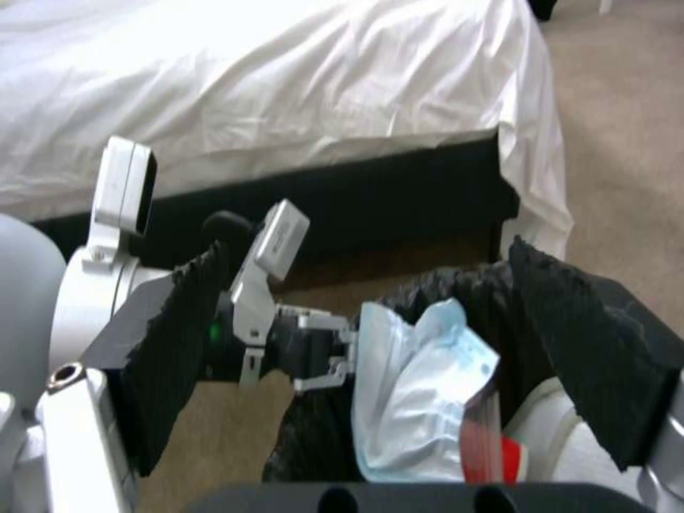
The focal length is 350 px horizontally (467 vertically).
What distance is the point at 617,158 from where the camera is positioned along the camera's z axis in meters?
1.17

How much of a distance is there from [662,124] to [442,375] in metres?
1.56

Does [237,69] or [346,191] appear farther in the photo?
[346,191]

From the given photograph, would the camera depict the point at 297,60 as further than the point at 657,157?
No

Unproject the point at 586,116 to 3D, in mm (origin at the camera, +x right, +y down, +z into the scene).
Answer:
(1001, -430, 1410)

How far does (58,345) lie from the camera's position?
0.23 meters

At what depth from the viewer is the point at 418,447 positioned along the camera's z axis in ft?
0.76

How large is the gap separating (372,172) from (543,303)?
623 mm

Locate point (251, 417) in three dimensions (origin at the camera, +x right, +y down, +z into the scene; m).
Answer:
(-0.203, 0.269, 0.776)

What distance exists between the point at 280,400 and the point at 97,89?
598 millimetres

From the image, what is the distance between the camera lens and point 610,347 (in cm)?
8.2

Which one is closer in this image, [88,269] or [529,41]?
[88,269]

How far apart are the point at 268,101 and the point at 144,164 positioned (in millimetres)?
444

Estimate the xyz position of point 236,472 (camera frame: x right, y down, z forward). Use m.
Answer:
(-0.213, 0.325, 0.696)

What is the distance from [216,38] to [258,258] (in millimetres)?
506

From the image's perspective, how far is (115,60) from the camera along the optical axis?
25.80 inches

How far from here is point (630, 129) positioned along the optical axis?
1280mm

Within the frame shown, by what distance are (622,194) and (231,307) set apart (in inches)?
48.80

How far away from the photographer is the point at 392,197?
0.74 metres

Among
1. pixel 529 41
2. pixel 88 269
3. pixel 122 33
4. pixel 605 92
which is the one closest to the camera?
pixel 88 269

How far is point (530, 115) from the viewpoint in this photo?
623mm

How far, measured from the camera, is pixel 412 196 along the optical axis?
73.6cm

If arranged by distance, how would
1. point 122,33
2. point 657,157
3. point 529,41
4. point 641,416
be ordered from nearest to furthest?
point 641,416, point 529,41, point 122,33, point 657,157
